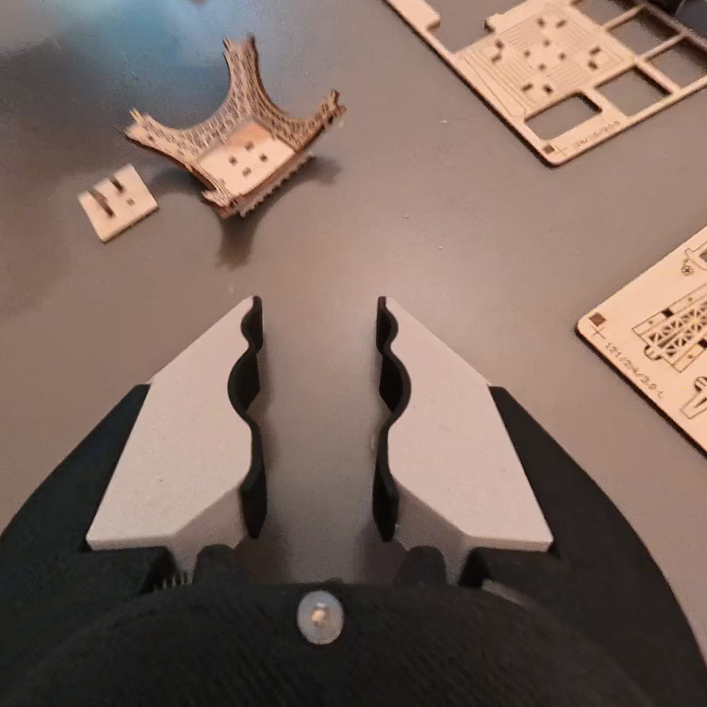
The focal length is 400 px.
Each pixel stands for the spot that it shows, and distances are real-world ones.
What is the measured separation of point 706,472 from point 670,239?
8.6 centimetres

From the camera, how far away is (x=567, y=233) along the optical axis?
0.552 ft

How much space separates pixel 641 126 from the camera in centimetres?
18.0

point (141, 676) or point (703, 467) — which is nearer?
point (141, 676)

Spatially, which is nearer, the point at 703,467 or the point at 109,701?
the point at 109,701

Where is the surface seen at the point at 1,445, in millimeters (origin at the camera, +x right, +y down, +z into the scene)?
(-149, 39, 159)

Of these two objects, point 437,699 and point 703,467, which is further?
point 703,467

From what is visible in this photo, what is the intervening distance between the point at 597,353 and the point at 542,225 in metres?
0.056

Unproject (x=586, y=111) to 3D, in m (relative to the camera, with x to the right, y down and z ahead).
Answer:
(0.103, -0.109, 0.185)

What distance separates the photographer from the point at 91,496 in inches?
2.57

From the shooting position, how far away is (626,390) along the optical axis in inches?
5.89

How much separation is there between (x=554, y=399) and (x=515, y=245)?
0.063 meters

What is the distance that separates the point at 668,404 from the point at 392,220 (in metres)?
0.120

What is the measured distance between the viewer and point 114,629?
0.156 ft

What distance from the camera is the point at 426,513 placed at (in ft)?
0.227

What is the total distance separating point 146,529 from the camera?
0.062 meters

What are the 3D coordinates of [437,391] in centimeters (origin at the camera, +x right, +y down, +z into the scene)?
(1.8, 0.8, 9.3)

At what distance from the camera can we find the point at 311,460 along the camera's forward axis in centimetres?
15.0

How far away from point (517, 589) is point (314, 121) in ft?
0.590

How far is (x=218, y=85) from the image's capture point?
20.9cm

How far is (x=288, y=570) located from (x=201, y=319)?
0.340 feet
